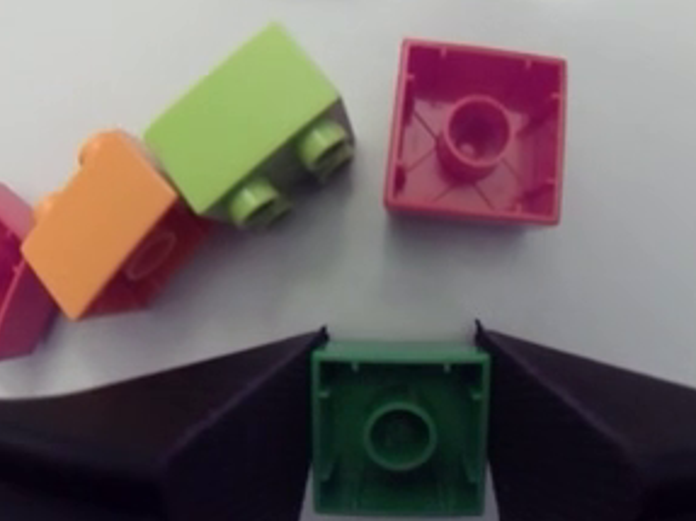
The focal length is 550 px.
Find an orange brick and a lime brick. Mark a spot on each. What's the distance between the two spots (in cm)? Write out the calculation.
Orange brick: at (117, 231), depth ~ 8.7 cm
Lime brick: at (253, 134), depth ~ 8.9 cm
Offset across the image ~ 3.0 cm
Depth offset = 8.9 - 8.7 = 0.2 cm
Total distance = sqrt(offset across the image**2 + depth offset**2) = sqrt(3.0**2 + 0.2**2) = 3.0 cm
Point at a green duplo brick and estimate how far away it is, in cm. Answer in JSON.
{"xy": [398, 393], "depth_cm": 9.5}
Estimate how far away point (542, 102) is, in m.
0.104
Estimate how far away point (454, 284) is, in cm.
11.7
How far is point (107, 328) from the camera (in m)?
0.115
